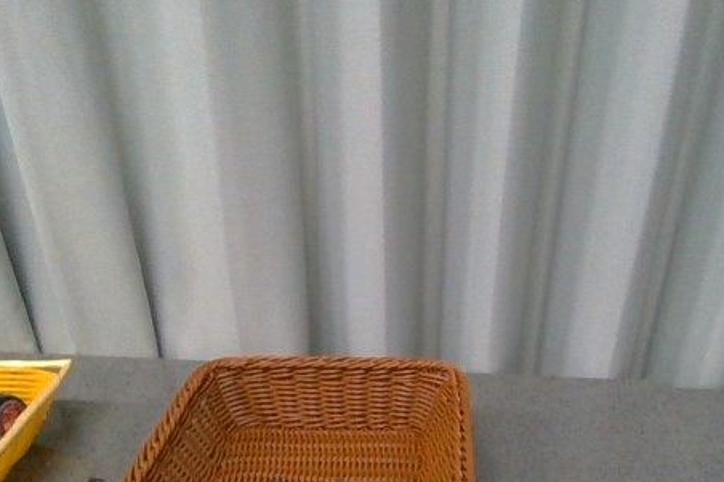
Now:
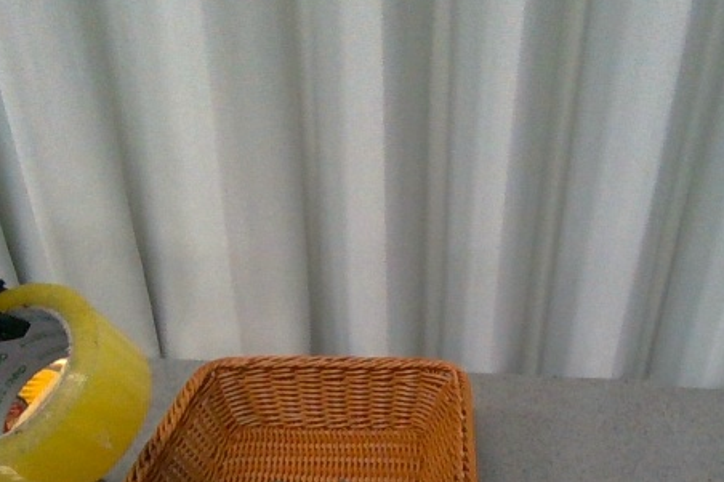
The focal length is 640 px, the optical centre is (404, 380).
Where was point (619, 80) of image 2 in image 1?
[615, 81]
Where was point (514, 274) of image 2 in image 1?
[512, 274]
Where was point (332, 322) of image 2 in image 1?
[330, 322]
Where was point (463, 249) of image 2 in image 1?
[461, 249]
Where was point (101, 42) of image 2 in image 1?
[99, 43]
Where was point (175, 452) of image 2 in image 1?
[174, 452]
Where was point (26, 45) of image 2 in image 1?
[24, 46]
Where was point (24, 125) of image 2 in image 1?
[23, 126]
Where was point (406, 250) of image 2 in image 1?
[403, 250]
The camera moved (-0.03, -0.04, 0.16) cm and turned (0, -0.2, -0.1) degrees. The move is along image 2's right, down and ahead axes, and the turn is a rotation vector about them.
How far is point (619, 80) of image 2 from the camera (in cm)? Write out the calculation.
In image 1: (615, 81)
Lens distortion: small
With the camera's turn undone = (615, 81) rotated by (0, 0.2, 0.1) degrees = (618, 81)
Disparity in x = 618 - 619 = -1 px, too small to triangulate
Depth ≈ 57.6 cm
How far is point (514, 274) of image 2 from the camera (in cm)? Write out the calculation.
In image 1: (512, 274)
Lens distortion: small
With the camera's turn undone = (512, 274) rotated by (0, 0.2, 0.1) degrees = (514, 274)
Disparity in x = 514 - 514 = 0 px, too small to triangulate
Depth ≈ 66.9 cm
